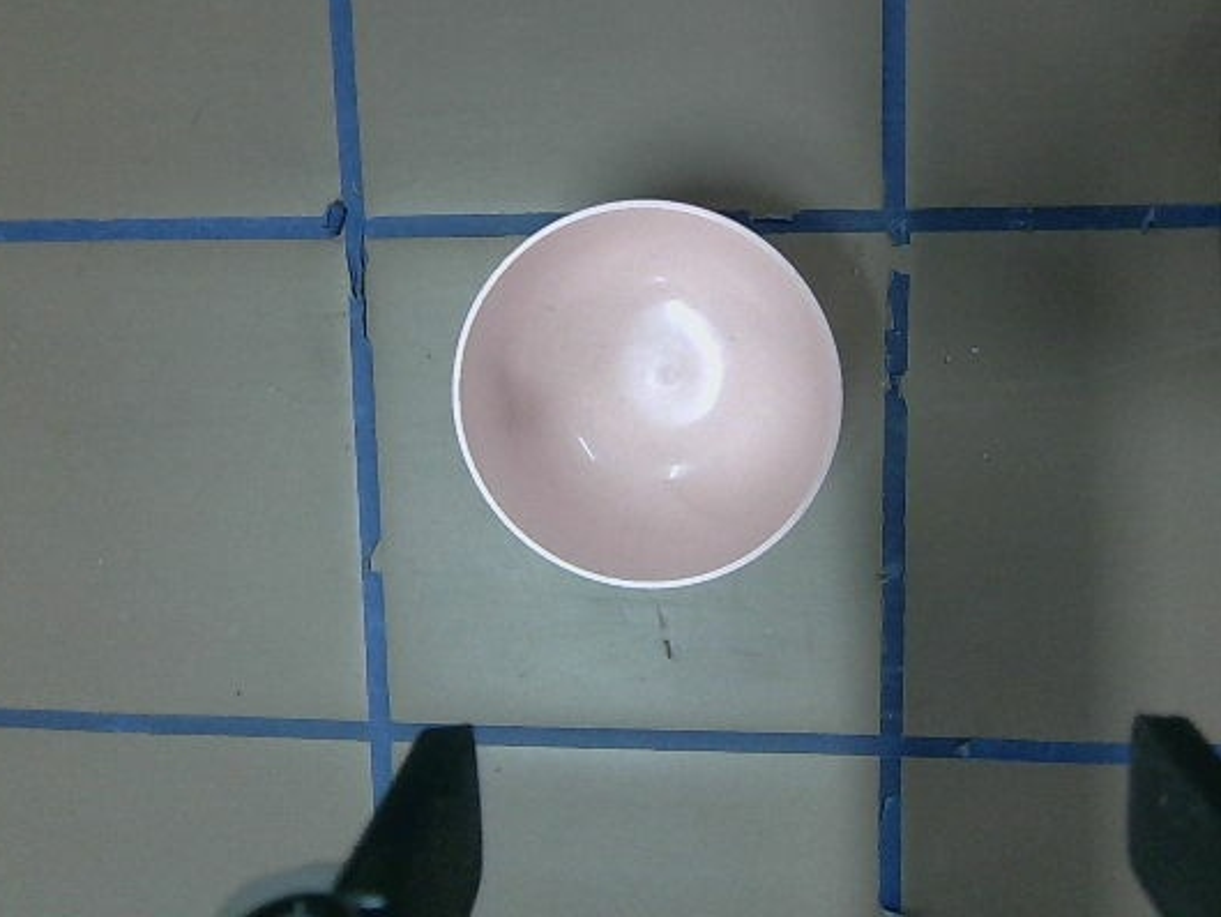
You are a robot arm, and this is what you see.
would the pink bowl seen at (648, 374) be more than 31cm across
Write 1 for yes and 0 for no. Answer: 0
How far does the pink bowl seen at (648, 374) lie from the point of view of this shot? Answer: Estimated at 0.467m.
